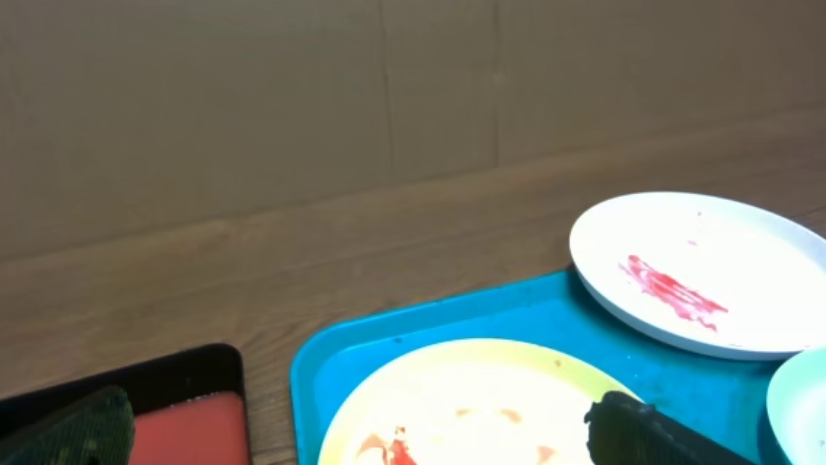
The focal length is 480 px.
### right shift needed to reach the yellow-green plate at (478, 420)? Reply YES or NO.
YES

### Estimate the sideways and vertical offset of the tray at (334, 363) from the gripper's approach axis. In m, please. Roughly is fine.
left 0.02 and down 0.16

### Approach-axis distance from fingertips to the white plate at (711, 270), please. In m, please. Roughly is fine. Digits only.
0.25

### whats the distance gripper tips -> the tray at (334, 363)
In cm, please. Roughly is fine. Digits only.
26

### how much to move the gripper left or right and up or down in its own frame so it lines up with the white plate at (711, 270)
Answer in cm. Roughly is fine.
right 27 and down 11

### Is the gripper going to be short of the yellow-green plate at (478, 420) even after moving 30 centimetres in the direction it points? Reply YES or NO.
NO

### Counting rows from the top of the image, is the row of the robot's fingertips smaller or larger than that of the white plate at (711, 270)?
larger

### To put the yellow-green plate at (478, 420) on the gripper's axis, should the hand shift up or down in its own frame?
down

